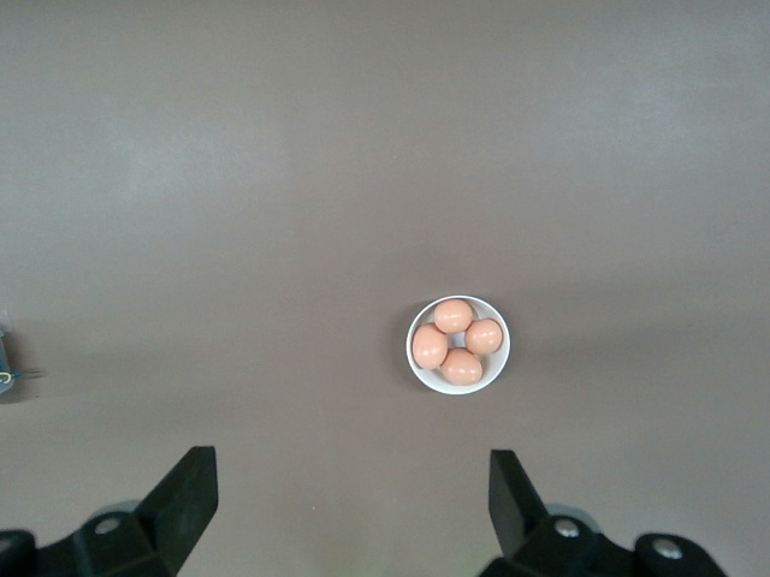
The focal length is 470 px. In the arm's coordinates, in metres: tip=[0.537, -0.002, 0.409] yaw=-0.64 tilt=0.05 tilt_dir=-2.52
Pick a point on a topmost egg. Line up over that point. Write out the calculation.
Topmost egg: pixel (452, 315)
Spot straight below the gripper: (380, 284)
Error right in the image: about 0.082 m
Error up in the image: about -0.028 m
Image right, in the arm's axes = (cos(yaw), sin(yaw)) = (cos(-0.64), sin(-0.64)) = (0.802, -0.597)
Image up, in the arm's axes = (-sin(yaw), cos(yaw)) = (0.597, 0.802)
Move = error right * image right + error up * image up = 0.082 * (0.802, -0.597) + (-0.028) * (0.597, 0.802) = (0.049, -0.071) m
Goal = tip + move = (0.537, -0.002) + (0.049, -0.071) = (0.586, -0.073) m
Length of the move = sqrt(0.049^2 + (-0.071)^2) = 0.086 m
Lined up already (within 0.02 m)? 0.086 >= 0.02, so no
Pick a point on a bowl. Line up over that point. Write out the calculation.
Bowl: pixel (493, 363)
Spot straight below the gripper: (380, 284)
Error right in the image: about 0.133 m
Error up in the image: about -0.089 m
Image right, in the arm's axes = (cos(yaw), sin(yaw)) = (cos(-0.64), sin(-0.64)) = (0.802, -0.597)
Image up, in the arm's axes = (-sin(yaw), cos(yaw)) = (0.597, 0.802)
Move = error right * image right + error up * image up = 0.133 * (0.802, -0.597) + (-0.089) * (0.597, 0.802) = (0.054, -0.151) m
Goal = tip + move = (0.537, -0.002) + (0.054, -0.151) = (0.591, -0.153) m
Length of the move = sqrt(0.054^2 + (-0.151)^2) = 0.160 m
Lined up already (within 0.02 m)? 0.160 >= 0.02, so no
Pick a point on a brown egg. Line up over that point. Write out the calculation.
Brown egg: pixel (461, 369)
Spot straight below the gripper: (380, 284)
Error right in the image: about 0.092 m
Error up in the image: about -0.089 m
Image right, in the arm's axes = (cos(yaw), sin(yaw)) = (cos(-0.64), sin(-0.64)) = (0.802, -0.597)
Image up, in the arm's axes = (-sin(yaw), cos(yaw)) = (0.597, 0.802)
Move = error right * image right + error up * image up = 0.092 * (0.802, -0.597) + (-0.089) * (0.597, 0.802) = (0.021, -0.126) m
Goal = tip + move = (0.537, -0.002) + (0.021, -0.126) = (0.558, -0.128) m
Length of the move = sqrt(0.021^2 + (-0.126)^2) = 0.128 m
Lined up already (within 0.02 m)? 0.128 >= 0.02, so no
